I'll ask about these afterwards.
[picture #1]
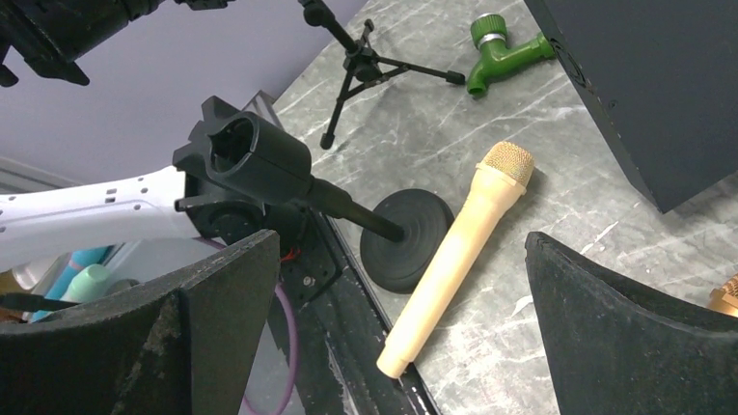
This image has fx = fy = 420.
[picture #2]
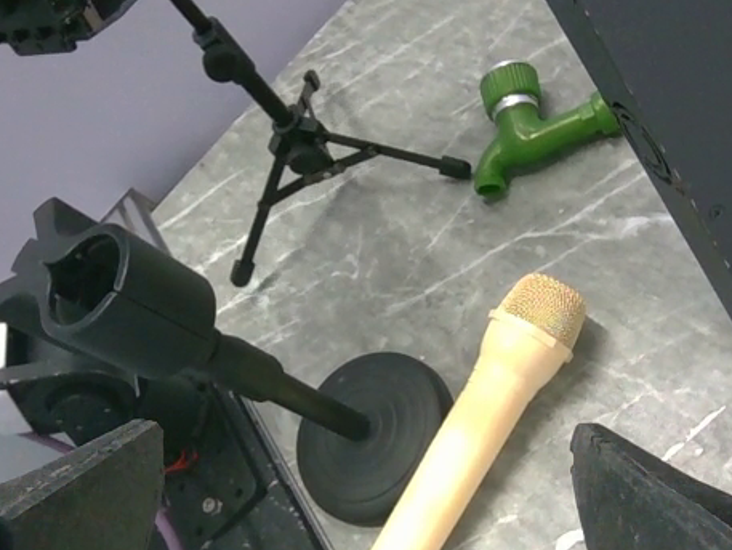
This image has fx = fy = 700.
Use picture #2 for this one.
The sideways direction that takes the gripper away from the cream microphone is left.
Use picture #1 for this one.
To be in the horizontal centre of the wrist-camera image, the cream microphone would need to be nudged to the left.
